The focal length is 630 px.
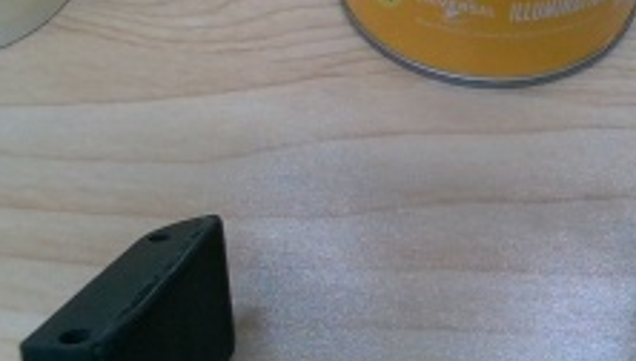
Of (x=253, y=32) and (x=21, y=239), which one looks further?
(x=253, y=32)

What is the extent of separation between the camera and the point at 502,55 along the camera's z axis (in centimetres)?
11.8

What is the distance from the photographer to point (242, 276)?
110mm

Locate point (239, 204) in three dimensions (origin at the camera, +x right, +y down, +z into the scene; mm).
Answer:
(-14, 5, 118)

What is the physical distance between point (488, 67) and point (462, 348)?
0.181 ft

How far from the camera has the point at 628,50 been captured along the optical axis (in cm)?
12.6

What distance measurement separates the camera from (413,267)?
106 millimetres

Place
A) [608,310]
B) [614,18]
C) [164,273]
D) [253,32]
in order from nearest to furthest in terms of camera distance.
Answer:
[164,273], [608,310], [614,18], [253,32]

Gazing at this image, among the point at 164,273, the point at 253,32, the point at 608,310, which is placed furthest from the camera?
the point at 253,32

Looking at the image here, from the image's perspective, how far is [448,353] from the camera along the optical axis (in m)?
0.10

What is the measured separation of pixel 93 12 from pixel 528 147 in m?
0.10

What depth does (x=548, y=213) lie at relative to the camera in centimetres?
10.9

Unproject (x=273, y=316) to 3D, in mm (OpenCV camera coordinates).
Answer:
(-7, 23, 105)

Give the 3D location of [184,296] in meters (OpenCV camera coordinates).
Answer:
(-0.016, 0.014, 0.077)

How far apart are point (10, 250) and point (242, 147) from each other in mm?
44

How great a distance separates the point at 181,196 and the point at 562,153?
0.237ft

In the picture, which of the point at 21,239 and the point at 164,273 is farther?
the point at 21,239

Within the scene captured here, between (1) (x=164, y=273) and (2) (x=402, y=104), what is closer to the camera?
(1) (x=164, y=273)

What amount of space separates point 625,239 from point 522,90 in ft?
0.12

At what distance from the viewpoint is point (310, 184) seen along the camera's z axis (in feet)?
0.39

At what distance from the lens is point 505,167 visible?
115 millimetres

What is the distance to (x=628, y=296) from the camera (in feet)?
0.32

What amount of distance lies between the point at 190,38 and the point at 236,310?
0.06 metres
